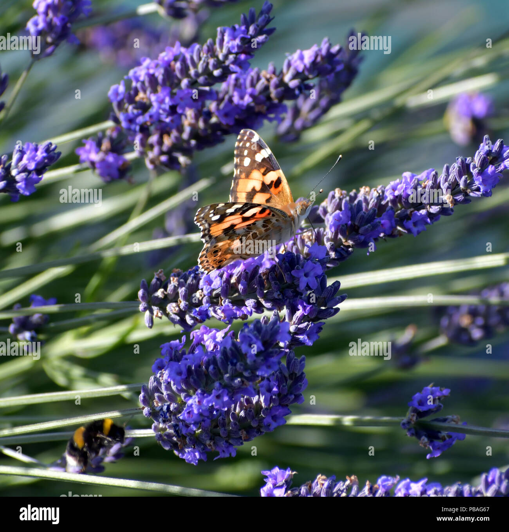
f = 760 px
**The bumblebee: how long?**
around 1.8 centimeters

**Quick check: width of the bumblebee?**
around 1.0 centimeters

**How long is the lavender flower spike at (248, 293) in actual size?**
around 5.7 centimeters

**What is the distance between the camera and the bumblebee?**
around 22.1 centimeters

